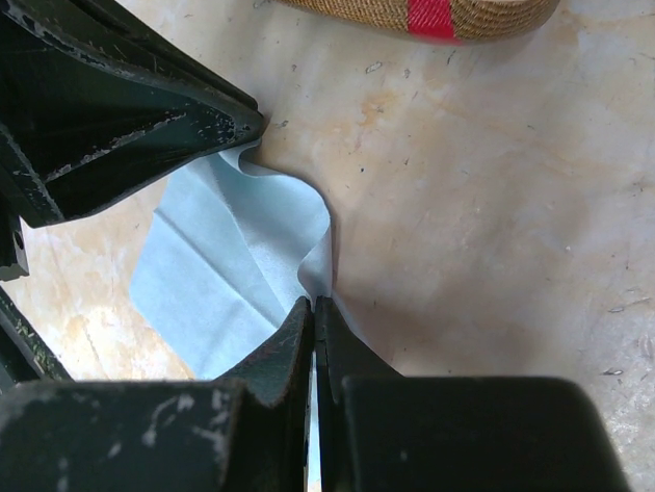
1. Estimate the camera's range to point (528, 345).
121 mm
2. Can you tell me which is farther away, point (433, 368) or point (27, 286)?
point (27, 286)
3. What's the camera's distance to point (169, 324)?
197 mm
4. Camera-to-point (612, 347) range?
110 mm
